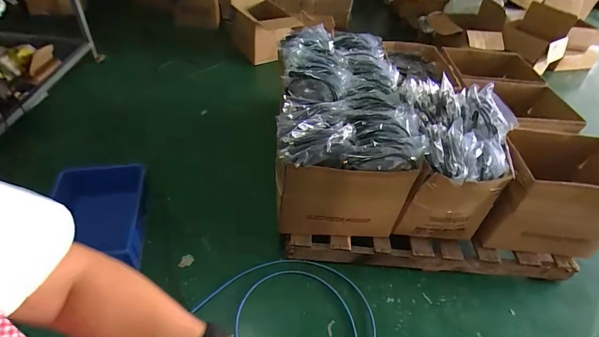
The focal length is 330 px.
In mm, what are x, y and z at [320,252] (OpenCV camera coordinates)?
(89, 348, 1380)

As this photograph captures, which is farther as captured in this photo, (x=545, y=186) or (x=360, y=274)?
(x=360, y=274)

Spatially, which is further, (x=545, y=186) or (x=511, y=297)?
(x=511, y=297)

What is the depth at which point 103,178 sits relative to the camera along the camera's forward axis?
151.3cm

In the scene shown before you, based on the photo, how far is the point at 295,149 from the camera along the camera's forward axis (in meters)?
1.092

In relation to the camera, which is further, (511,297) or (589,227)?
(511,297)

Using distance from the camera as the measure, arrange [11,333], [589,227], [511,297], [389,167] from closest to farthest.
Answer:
[11,333] < [389,167] < [589,227] < [511,297]

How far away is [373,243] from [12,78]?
86.12 inches

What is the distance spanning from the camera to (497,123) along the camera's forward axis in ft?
4.172

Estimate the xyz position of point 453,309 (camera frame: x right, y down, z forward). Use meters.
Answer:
(0.626, 0.577, 1.354)

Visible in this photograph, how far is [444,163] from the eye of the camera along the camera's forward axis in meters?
1.104

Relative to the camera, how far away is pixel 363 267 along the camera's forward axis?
145.0cm

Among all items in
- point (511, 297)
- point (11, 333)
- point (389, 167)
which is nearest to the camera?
point (11, 333)

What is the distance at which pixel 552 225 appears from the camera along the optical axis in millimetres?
1277

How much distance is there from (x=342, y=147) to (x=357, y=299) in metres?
0.660

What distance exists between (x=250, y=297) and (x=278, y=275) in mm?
148

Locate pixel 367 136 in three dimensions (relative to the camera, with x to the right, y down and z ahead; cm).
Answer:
(24.7, -11.7, 120.8)

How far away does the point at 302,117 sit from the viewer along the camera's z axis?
47.71 inches

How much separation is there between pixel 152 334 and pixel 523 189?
52.60 inches

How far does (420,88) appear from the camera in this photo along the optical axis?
1.367 m

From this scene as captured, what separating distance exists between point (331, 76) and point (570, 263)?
1287mm

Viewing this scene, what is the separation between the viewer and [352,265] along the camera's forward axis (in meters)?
1.440

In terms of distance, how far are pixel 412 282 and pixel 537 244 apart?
516 mm
